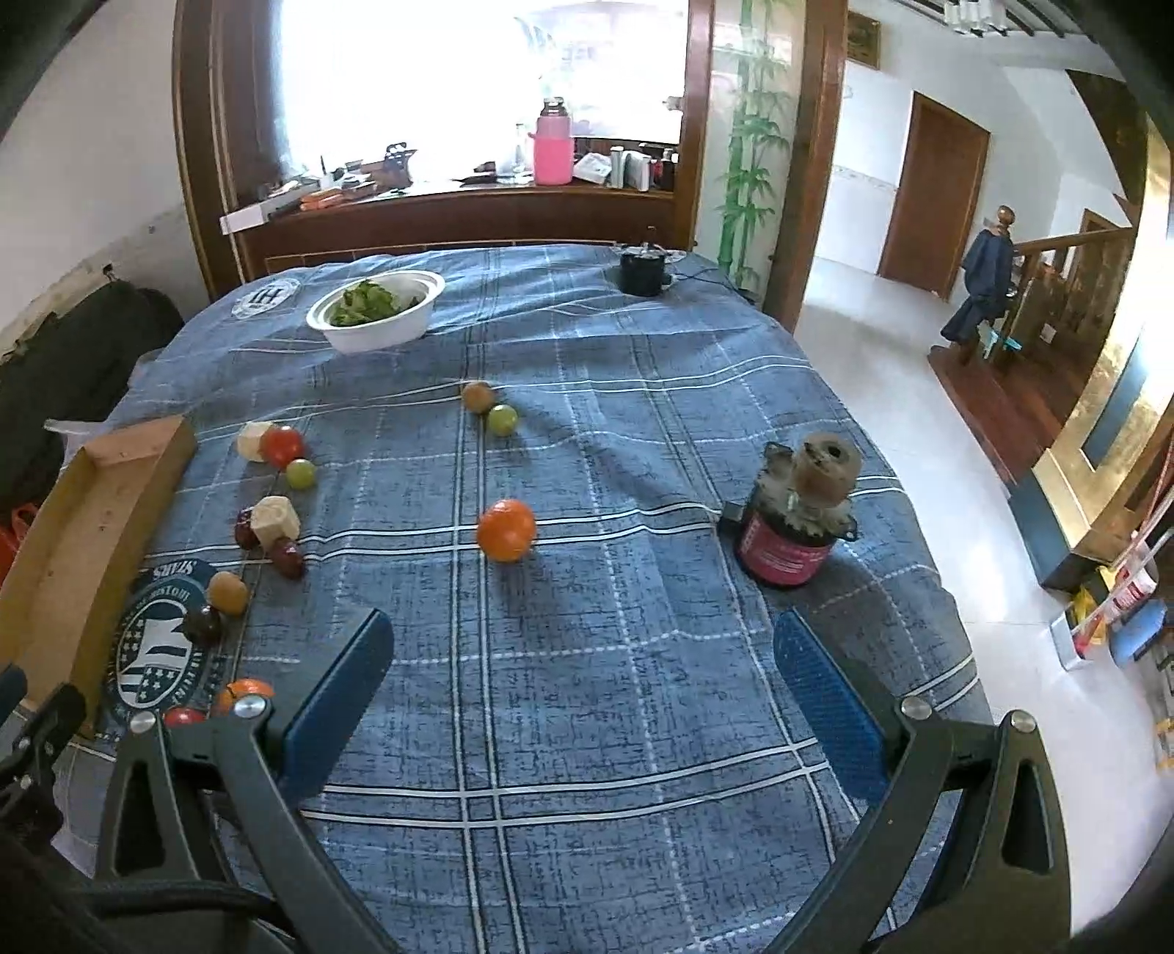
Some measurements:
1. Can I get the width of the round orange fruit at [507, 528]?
About 3.1 cm.
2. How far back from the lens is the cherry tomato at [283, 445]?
The cherry tomato at [283, 445] sits about 28.2 cm away.
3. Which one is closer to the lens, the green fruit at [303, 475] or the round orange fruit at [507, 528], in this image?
Should be the round orange fruit.
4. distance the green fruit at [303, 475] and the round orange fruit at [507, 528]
I'd say 16.6 cm.
